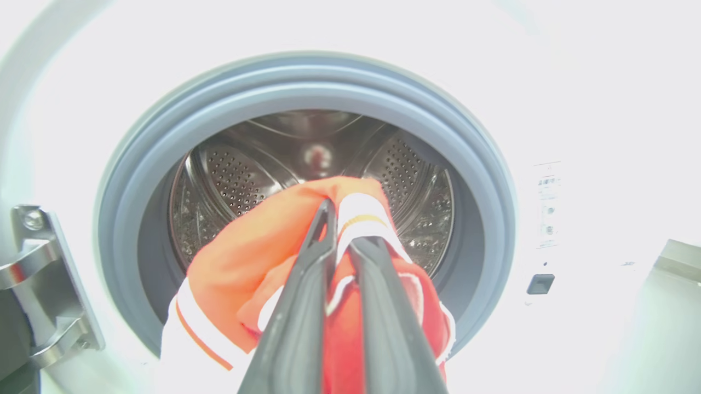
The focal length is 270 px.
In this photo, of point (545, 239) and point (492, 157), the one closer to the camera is point (492, 157).
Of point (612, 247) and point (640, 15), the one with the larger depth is point (612, 247).
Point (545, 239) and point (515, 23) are 18.3 cm apart.
